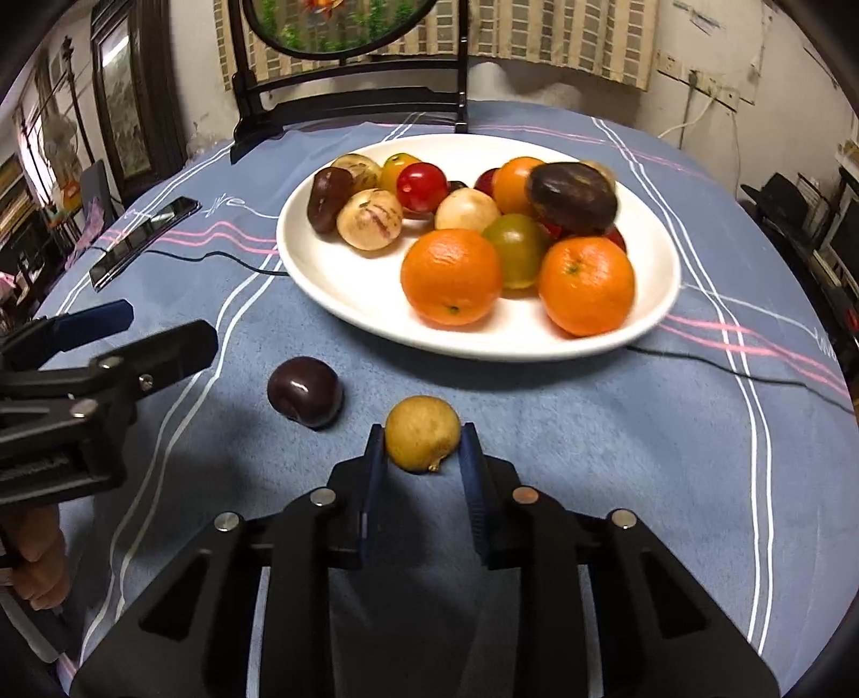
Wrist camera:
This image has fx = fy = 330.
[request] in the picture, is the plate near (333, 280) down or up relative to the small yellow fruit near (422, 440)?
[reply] Up.
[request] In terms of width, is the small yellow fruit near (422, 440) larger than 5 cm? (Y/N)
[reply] N.
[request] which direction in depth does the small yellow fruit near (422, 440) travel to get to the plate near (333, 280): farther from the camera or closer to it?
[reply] Farther.
